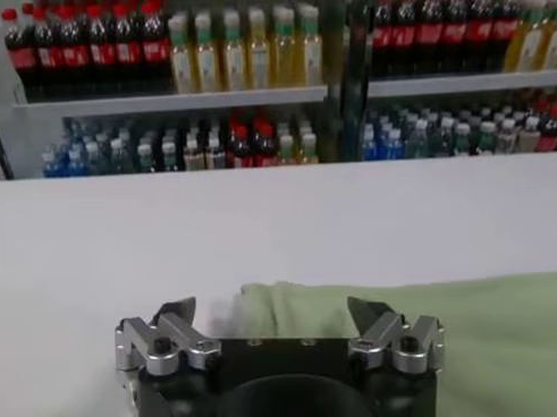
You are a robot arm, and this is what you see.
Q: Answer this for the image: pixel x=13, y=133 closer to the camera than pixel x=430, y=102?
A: yes
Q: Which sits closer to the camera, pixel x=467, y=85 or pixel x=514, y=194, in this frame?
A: pixel x=514, y=194
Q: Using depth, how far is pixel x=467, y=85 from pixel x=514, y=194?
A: ~34.3 inches
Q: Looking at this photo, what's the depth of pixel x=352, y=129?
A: ~41.3 inches
